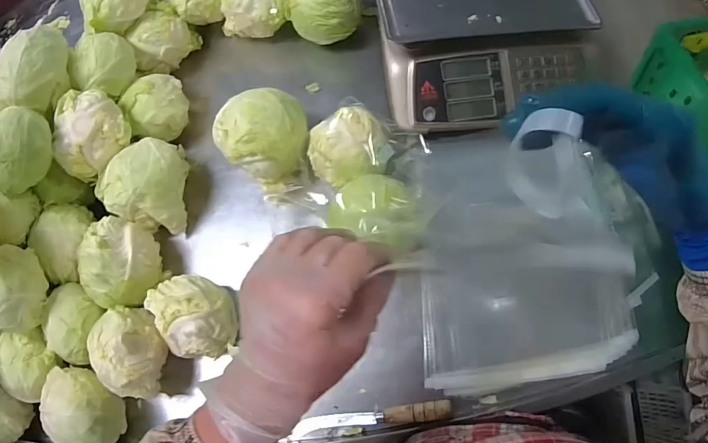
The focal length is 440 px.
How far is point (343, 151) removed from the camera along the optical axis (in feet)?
1.796

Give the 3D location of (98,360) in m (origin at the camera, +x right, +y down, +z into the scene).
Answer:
(-0.331, 0.182, 0.484)

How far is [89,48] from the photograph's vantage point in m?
0.552

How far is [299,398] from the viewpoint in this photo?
24.5cm

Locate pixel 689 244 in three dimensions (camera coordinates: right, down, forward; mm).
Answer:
(221, 18, 231)

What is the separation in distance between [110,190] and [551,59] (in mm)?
673

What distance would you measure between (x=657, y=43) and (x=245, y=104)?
559 millimetres

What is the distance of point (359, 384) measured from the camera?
555mm

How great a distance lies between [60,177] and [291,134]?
0.389 metres

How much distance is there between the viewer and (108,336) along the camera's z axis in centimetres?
48.0

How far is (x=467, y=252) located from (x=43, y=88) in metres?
0.660

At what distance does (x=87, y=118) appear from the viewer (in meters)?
0.529

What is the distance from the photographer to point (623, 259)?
1.819 ft

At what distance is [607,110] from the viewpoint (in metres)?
0.197

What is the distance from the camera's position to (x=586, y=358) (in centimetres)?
52.9

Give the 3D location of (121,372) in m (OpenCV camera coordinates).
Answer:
(-0.290, 0.189, 0.474)
